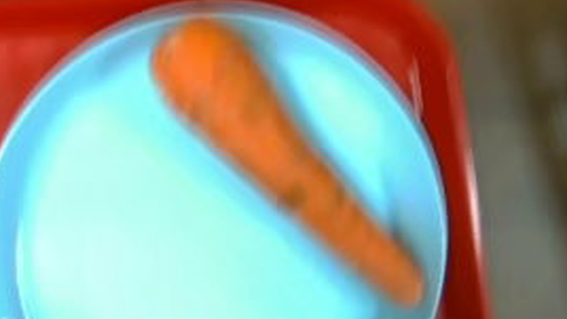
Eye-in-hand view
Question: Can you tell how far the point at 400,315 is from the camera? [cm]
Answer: 29.5 centimetres.

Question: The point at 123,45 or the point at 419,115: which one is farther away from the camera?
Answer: The point at 419,115.

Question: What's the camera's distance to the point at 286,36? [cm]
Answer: 28.5 centimetres.

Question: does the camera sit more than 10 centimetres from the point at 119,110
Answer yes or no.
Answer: Yes.

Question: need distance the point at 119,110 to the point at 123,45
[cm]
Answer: 2.7 centimetres.

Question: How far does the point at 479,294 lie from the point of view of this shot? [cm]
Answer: 30.3 centimetres.

